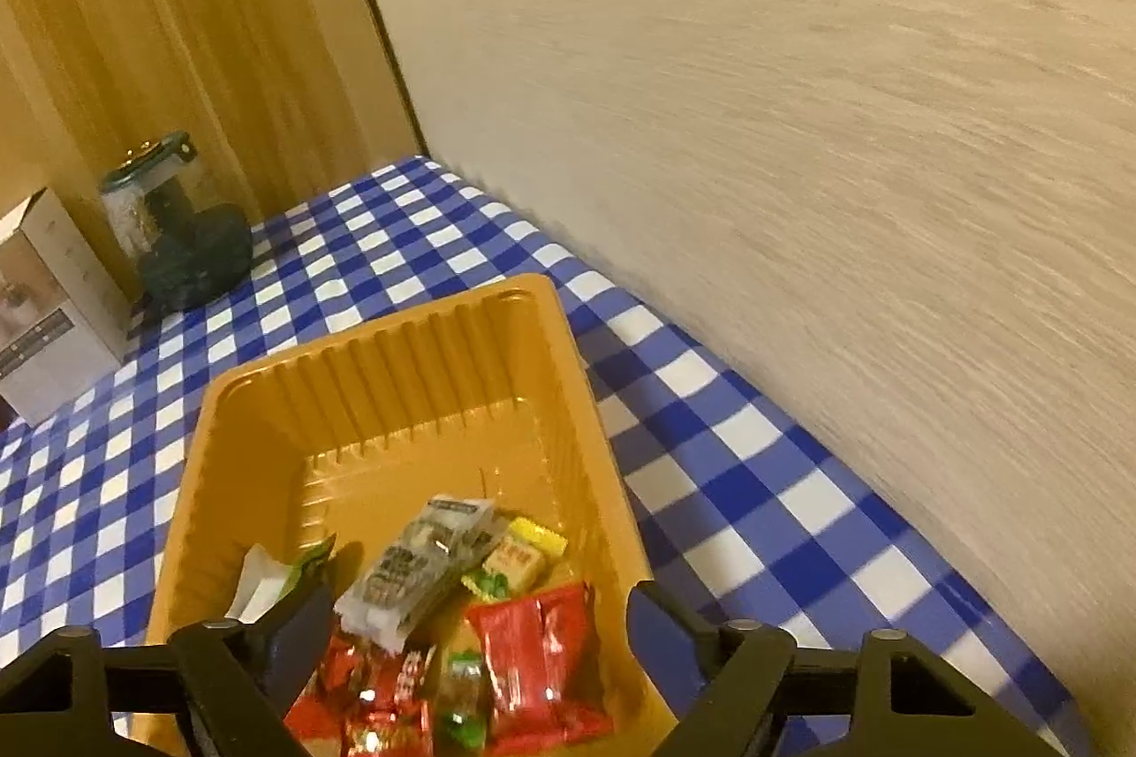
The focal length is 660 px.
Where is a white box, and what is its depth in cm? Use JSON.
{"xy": [32, 319], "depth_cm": 51.8}
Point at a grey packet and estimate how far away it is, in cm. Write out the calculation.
Location: (416, 566)
Edge pixels: (358, 637), (483, 500)
Size in the image = sqrt((483 - 358)**2 + (637 - 500)**2) = 185 px
True size ~ 8.7 cm
Depth = focal length * true size / size in the image = 660 * 8.7 / 185 = 31.0 cm
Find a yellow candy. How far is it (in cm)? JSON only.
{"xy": [515, 562], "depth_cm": 29.6}
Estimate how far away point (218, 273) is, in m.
0.599
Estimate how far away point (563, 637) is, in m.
0.248
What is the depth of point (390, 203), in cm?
64.8
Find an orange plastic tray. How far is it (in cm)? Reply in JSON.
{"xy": [394, 363], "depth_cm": 37.9}
